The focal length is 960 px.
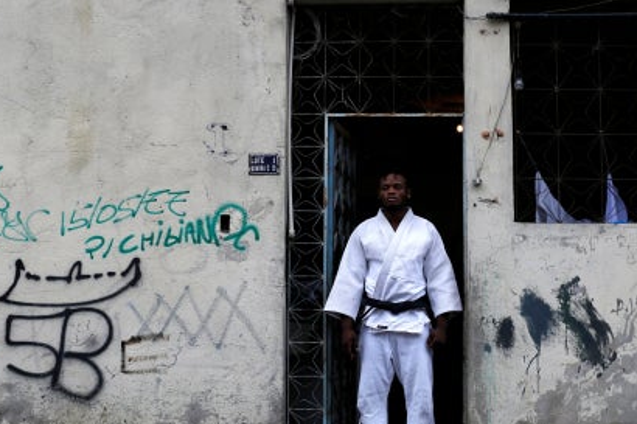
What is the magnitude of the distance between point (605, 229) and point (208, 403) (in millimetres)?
2481

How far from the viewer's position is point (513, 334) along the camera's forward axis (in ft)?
17.6

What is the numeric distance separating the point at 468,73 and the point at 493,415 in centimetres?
197

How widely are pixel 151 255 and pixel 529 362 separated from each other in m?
2.26

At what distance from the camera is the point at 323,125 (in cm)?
573

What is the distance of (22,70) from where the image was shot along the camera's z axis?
5.81 metres

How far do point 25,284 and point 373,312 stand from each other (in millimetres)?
2036

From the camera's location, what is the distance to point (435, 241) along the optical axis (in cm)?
557

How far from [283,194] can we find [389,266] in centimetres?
74

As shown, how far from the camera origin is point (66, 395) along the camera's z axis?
5614 millimetres

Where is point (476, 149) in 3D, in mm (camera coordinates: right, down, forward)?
(908, -358, 5478)

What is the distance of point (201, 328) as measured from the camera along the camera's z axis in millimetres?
5557

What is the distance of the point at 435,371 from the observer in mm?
6743

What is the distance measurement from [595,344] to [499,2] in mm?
2041

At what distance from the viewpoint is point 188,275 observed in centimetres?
559

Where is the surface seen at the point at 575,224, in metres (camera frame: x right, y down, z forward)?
(1.47, 0.07, 5.38)

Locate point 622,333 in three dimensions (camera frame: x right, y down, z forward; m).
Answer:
(1.72, 0.69, 5.30)

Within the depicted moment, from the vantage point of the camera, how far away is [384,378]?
5.50 m
